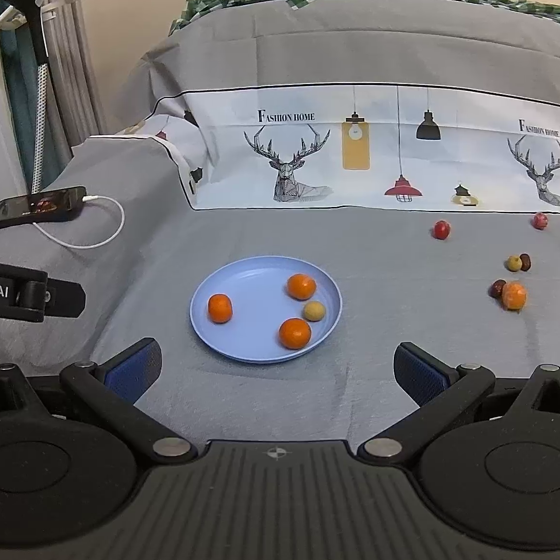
How wide should I open the fingers to get around the light blue plate (centimetres)? Digits only.
19.6
Measure the width of the orange fruit at (293, 332) from the image. [centimetres] Digits only.
3.7
I need the actual distance from the orange fruit at (293, 332) to the grey cloth at (237, 403), not the on-screen one. [centimetres] Digits only.
10.5
Depth comparison between the orange fruit at (293, 332) and the light blue plate: which is farther?
light blue plate
Could you estimate how far the grey cloth at (237, 403) is from the camera (centimetres)? Digits only.
36.6
